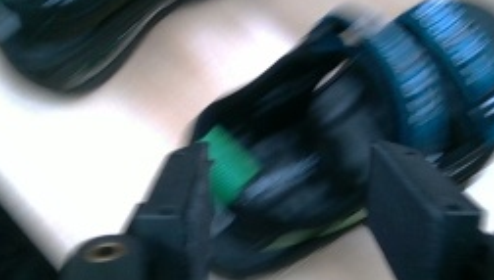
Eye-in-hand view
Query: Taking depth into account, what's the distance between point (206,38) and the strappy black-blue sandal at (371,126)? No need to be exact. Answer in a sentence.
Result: It comes to 12 cm.
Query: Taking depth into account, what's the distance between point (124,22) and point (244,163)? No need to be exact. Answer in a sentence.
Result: It comes to 10 cm.
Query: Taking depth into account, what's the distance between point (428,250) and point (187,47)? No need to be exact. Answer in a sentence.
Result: It comes to 20 cm.
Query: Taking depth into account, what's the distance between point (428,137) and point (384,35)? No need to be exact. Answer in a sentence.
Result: It comes to 4 cm.
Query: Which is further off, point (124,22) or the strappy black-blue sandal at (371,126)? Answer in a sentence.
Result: Point (124,22) is farther.
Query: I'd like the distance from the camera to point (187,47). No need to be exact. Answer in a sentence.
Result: Its depth is about 25 cm.
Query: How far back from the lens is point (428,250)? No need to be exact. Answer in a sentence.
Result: That's 7 cm.
